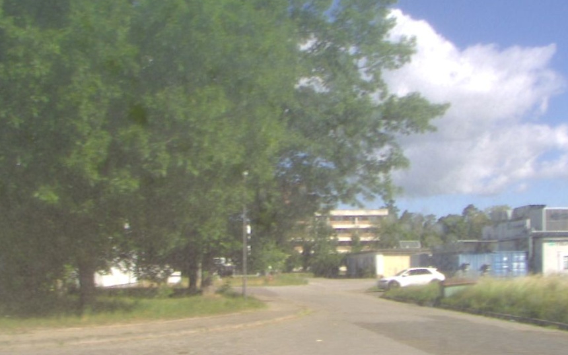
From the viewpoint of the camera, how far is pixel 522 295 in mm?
23773

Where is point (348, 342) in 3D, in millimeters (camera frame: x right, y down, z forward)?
(1404, 3451, 14064)

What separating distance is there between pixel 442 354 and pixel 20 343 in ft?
28.3

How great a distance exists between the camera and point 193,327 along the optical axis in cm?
1676

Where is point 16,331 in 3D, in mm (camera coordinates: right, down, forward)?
(-6381, 3484, 14600)

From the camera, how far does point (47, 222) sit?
1925 cm

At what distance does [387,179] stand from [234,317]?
11.8m

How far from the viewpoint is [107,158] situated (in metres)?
14.6

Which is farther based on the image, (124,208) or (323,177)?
(323,177)

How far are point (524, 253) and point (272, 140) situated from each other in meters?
35.6

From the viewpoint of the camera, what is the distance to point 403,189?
30490mm

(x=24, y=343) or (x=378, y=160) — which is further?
(x=378, y=160)

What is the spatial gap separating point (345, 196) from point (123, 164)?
58.9 feet

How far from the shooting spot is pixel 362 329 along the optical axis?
1742cm

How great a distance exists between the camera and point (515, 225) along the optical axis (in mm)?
53680

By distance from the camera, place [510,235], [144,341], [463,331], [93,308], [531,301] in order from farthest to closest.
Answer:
[510,235] > [531,301] > [93,308] > [463,331] > [144,341]

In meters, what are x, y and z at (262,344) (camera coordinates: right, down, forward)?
(-0.45, 3.44, 13.70)

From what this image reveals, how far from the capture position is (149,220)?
1672cm

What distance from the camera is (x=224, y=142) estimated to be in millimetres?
15723

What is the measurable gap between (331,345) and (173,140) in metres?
7.24

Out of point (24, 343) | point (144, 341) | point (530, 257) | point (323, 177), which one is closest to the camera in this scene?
point (24, 343)

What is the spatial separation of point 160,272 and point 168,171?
1615 centimetres

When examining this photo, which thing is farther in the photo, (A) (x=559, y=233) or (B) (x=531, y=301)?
(A) (x=559, y=233)
